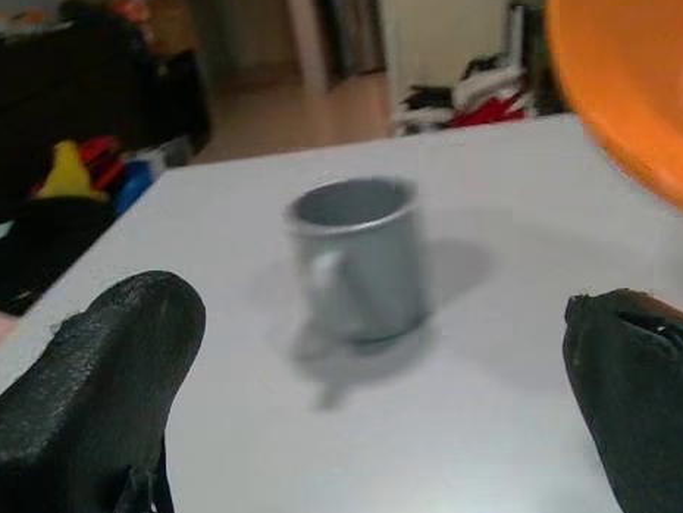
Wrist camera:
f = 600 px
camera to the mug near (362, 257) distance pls Roughly 327mm from the viewpoint.
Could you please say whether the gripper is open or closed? It is open.
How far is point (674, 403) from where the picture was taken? That's 71mm.
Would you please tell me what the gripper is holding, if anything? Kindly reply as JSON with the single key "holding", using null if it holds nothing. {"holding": null}
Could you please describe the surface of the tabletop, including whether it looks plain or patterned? The tabletop is plain white with a smooth, slightly shiny surface.
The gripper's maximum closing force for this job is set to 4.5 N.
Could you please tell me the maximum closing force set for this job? 4.5 N
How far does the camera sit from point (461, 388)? Point (461, 388) sits about 314mm away.
